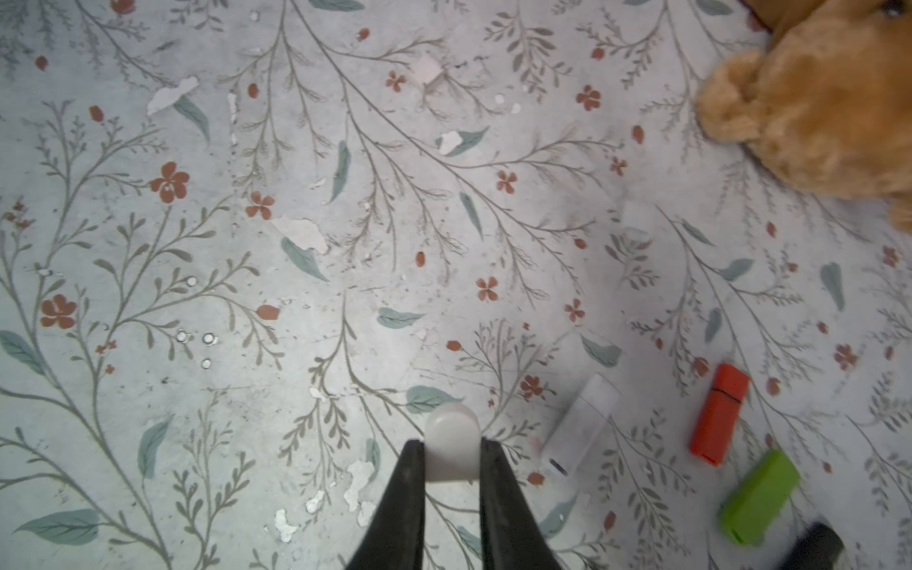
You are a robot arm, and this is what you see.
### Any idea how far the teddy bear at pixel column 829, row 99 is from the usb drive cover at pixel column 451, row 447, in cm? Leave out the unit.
24.3

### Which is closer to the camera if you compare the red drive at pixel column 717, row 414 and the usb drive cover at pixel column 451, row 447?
usb drive cover

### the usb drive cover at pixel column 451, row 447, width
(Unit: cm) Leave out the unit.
1.6

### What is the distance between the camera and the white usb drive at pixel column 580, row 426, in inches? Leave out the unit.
6.9

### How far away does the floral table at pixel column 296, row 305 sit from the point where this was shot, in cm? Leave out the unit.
17.1

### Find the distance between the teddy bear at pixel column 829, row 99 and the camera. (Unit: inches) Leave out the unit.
6.4

